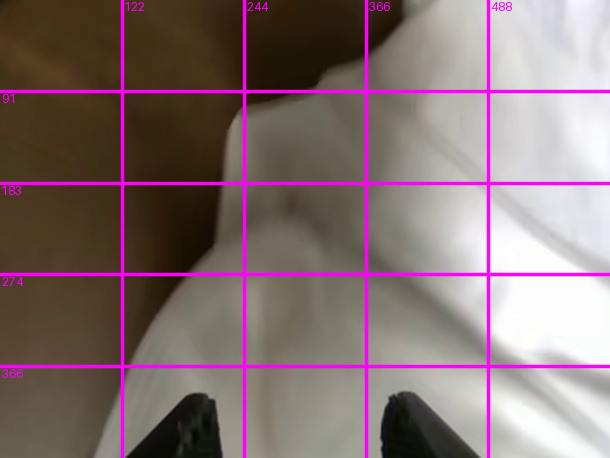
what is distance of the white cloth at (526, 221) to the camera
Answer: 22.4 cm
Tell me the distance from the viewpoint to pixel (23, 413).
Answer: 17.7 cm
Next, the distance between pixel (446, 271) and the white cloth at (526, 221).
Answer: 3.9 cm
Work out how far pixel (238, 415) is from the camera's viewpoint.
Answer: 19.1 cm
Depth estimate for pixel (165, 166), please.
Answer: 19.9 cm
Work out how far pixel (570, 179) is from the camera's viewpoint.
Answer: 22.6 cm
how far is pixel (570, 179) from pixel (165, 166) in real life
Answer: 15.8 cm
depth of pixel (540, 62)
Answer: 22.1 cm
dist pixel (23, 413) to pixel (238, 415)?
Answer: 6.7 cm
